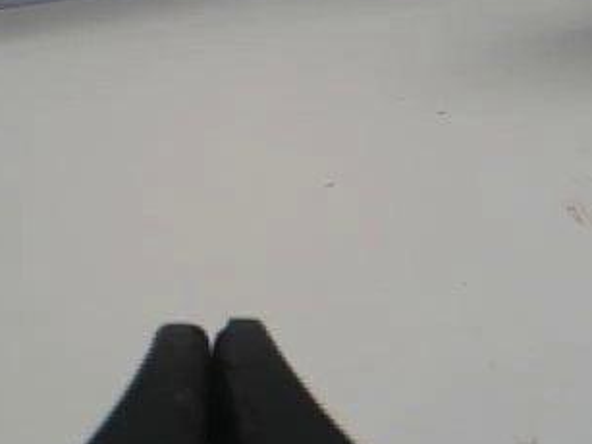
depth of the point at (309, 192) (cm):
45
the point at (554, 363) → the point at (444, 60) length (cm):
23
the point at (429, 410) distance from lens (cm):
35
the point at (251, 103) depth from viewpoint (cm):
52
depth reading for the point at (444, 60) (cm):
54
camera range to the point at (108, 29) (cm):
62
